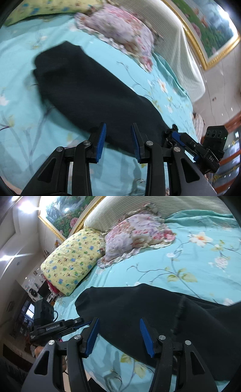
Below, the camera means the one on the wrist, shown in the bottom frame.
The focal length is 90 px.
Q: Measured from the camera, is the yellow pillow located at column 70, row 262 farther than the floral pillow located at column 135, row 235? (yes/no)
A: yes
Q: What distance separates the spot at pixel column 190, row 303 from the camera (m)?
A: 0.13 m
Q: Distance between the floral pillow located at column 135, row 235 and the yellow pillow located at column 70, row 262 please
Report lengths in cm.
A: 43 cm
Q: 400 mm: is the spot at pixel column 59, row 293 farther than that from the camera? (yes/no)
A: yes
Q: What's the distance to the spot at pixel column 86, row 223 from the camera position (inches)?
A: 22 in
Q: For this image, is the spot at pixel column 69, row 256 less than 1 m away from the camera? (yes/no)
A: yes
